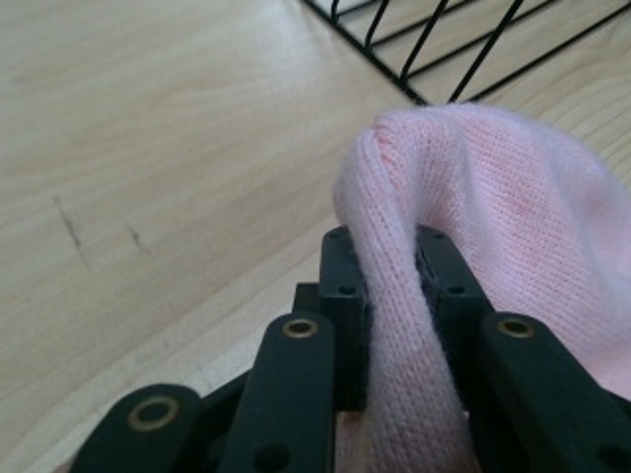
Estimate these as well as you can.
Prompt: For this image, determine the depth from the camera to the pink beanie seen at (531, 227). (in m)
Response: 0.125 meters

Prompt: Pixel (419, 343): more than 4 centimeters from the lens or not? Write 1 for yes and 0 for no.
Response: 1

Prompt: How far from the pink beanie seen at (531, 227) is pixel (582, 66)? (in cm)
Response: 17.8 centimeters

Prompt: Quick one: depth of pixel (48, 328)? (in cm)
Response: 16.8 centimeters

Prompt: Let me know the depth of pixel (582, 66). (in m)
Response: 0.242 meters

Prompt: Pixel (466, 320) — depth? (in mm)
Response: 79 millimeters

